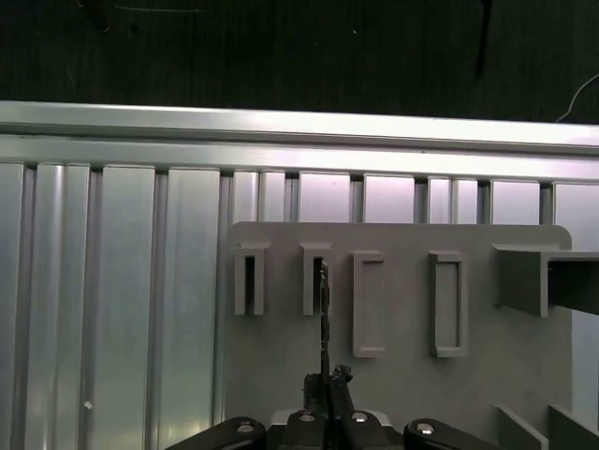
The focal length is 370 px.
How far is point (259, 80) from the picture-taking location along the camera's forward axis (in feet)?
3.397

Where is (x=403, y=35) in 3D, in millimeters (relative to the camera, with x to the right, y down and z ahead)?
(301, -555, 1048)

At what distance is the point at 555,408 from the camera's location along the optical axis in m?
0.215

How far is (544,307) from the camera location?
7.18 inches

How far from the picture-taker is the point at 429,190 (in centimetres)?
22.7

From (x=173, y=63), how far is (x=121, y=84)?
0.162 m

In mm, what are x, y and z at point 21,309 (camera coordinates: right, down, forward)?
(-165, 48, 219)

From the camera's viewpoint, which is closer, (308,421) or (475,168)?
(308,421)

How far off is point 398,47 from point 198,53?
0.564m

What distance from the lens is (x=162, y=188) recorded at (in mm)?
224

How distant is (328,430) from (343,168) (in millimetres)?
149

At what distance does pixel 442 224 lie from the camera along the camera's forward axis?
0.722 feet

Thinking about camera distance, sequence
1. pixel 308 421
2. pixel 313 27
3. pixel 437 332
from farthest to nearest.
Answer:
pixel 313 27 > pixel 437 332 > pixel 308 421

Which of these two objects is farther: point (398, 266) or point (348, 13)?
point (348, 13)

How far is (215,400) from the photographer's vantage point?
22.2cm

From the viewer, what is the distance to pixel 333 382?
14.9cm

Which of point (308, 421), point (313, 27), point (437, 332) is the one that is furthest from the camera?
point (313, 27)

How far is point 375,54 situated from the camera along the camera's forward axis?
1044 mm

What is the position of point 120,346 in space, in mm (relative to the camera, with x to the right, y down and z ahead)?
(-106, 69, 220)

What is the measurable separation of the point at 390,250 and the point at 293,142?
87mm

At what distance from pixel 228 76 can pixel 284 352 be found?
978 millimetres

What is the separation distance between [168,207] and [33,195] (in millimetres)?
82
